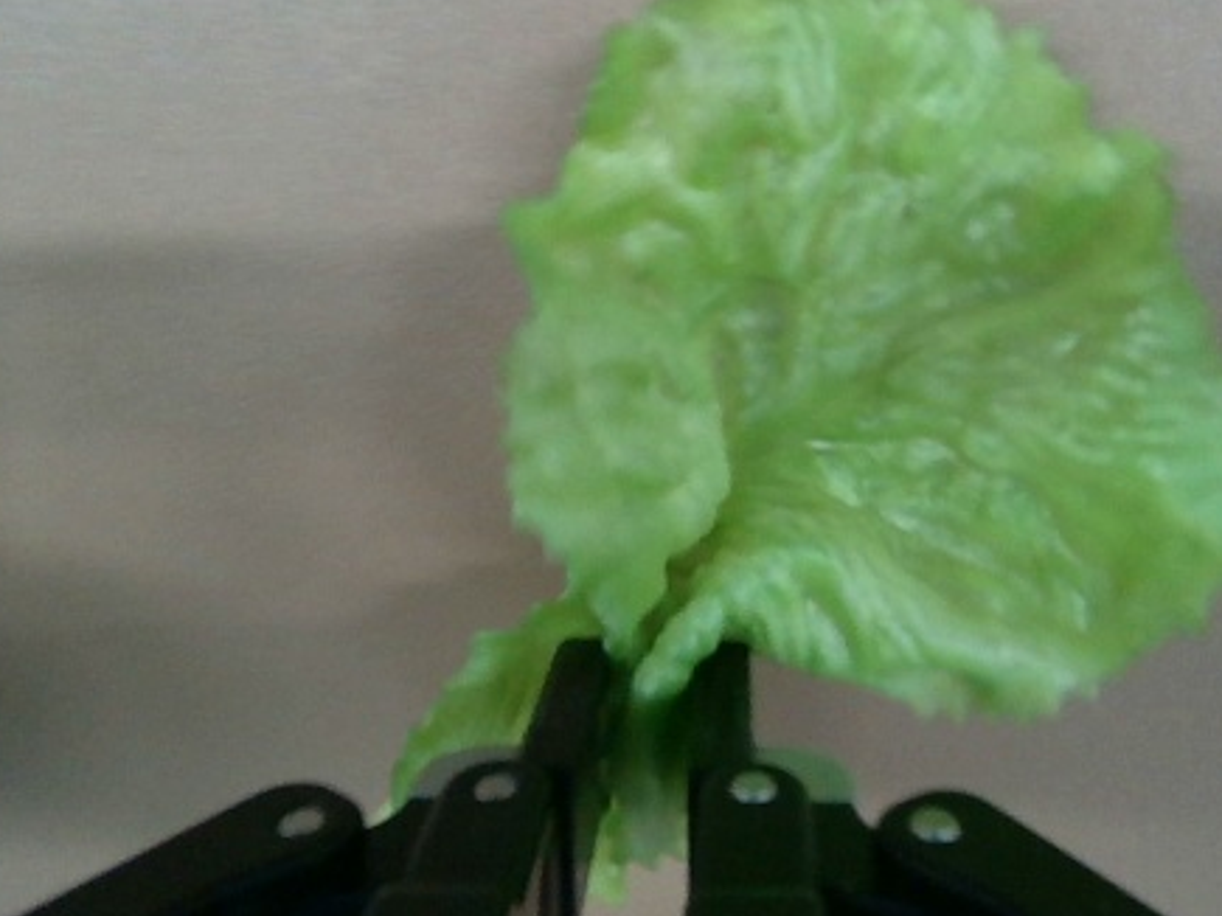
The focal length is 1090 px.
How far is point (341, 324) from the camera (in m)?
0.175
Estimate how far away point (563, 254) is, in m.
0.156
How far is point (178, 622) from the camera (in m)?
0.186
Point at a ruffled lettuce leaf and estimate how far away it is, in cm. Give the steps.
Location: (863, 377)
Endpoints: (603, 59), (862, 685)
Span in pixels = √((862 − 603)² + (685 − 59)²) = 677 px
Real span ≈ 9.7 cm
Distance = focal length × real span ÷ span in pixels = 1090 × 9.7 ÷ 677 = 15.6 cm
